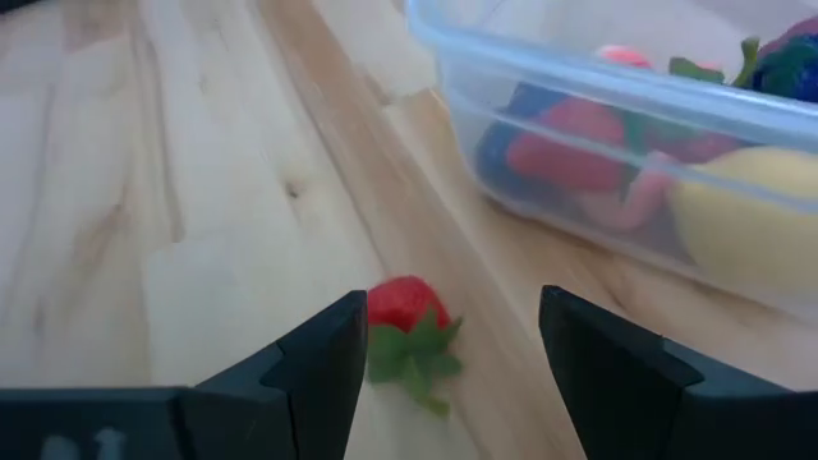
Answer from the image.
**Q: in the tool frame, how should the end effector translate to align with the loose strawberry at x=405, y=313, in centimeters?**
1.2 cm to the left, then 0.7 cm down

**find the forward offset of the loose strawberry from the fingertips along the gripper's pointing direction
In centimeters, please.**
0.8 cm

